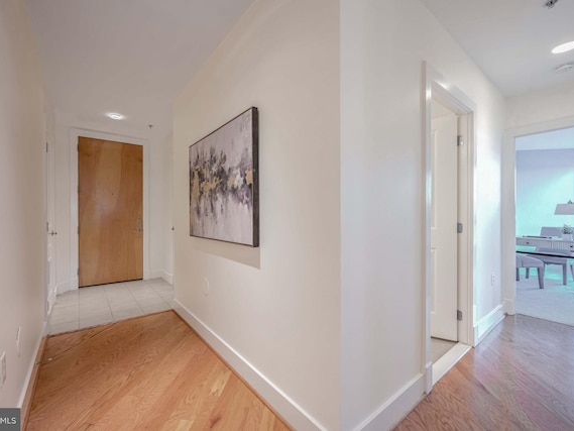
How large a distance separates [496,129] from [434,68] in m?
1.62

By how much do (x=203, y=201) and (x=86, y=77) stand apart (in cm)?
174

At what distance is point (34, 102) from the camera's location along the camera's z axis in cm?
187

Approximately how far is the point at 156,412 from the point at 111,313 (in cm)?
194

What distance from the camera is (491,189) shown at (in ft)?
9.10

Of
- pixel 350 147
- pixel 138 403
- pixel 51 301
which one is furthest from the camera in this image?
pixel 51 301

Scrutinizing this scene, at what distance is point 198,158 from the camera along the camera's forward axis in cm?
235

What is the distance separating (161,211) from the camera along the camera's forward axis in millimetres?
4559

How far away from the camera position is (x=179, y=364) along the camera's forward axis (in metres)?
1.98

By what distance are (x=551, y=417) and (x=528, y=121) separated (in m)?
2.81

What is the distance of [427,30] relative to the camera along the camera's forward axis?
1757mm

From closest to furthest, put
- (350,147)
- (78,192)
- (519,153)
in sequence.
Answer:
1. (350,147)
2. (78,192)
3. (519,153)

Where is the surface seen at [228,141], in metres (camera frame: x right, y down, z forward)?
(-0.42, -0.52, 1.89)

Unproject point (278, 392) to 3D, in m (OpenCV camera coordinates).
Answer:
(-0.05, 0.99, 1.50)

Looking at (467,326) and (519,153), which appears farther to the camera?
(519,153)

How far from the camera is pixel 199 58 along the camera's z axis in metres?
2.27

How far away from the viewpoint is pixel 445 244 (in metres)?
2.41

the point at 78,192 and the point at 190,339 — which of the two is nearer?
the point at 190,339

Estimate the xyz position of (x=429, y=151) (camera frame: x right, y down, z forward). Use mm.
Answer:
(868, -391, 1702)

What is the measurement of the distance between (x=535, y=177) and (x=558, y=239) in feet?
7.55

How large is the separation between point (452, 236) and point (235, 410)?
2.12 m

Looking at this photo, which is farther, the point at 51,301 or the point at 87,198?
the point at 87,198

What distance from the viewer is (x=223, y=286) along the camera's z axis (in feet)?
6.81
